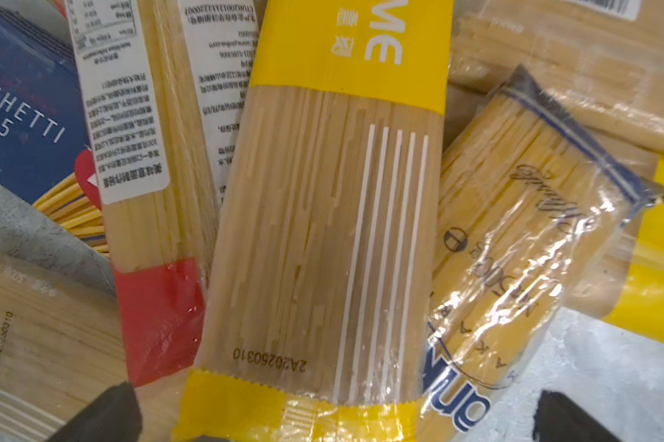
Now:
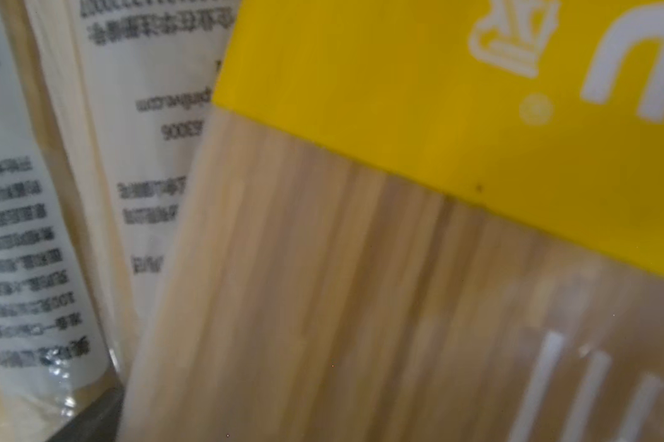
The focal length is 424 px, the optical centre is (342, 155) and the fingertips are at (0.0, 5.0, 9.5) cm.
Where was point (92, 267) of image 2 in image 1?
[173, 121]
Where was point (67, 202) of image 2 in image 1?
[166, 90]
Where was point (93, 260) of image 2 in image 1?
[174, 117]
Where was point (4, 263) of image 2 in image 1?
[127, 124]
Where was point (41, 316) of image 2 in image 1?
[142, 150]
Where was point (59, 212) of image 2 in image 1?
[154, 99]
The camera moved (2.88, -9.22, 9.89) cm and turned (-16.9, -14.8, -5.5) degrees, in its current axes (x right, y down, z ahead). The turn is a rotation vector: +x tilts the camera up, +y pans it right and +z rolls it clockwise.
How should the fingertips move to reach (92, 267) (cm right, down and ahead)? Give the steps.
In image 1: (173, 121)
Lens distortion: small
With the camera's turn undone = (173, 121) rotated by (16.9, 14.8, 5.5) degrees = (293, -17)
Shift in y = -17 − 267 = -284 px
Pixels from centre = -17 − 155 = -172 px
Depth = (focal length × move down − pixels from centre × move ahead) ÷ shift = (424 × (-9.22) − (-172) × 9.89) ÷ (-284) = (-3909.28 − (-1701.08)) ÷ (-284) = -2208.2 ÷ (-284) = 7.8 cm
Right of the camera ≈ -4.6 cm
Down from the camera ≈ 1.9 cm
Offset = (right, down, depth) − fingertips = (-4.6, 1.9, 7.8) − (0.0, 5.0, 9.5) = (-4.6, -3.1, -1.7) cm
Between the fingers? no
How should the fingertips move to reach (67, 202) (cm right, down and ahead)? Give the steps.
In image 1: (166, 90)
Lens distortion: small
With the camera's turn undone = (166, 90) rotated by (16.9, 14.8, 5.5) degrees = (287, -51)
Shift in y = -51 − 202 = -253 px
Pixels from centre = -51 − 155 = -206 px
Depth = (focal length × move down − pixels from centre × move ahead) ÷ shift = (424 × (-9.22) − (-206) × 9.89) ÷ (-253) = (-3909.28 − (-2037.34)) ÷ (-253) = -1871.94 ÷ (-253) = 7.4 cm
Right of the camera = (x − centre x) × depth ÷ focal length = (67 − 342) × 7.4 ÷ 424 = -4.8 cm
Down from the camera = (y − centre y) × depth ÷ focal length = (202 − 155) × 7.4 ÷ 424 = 0.8 cm
Offset = (right, down, depth) − fingertips = (-4.8, 0.8, 7.4) − (0.0, 5.0, 9.5) = (-4.8, -4.2, -2.1) cm
Between the fingers? no
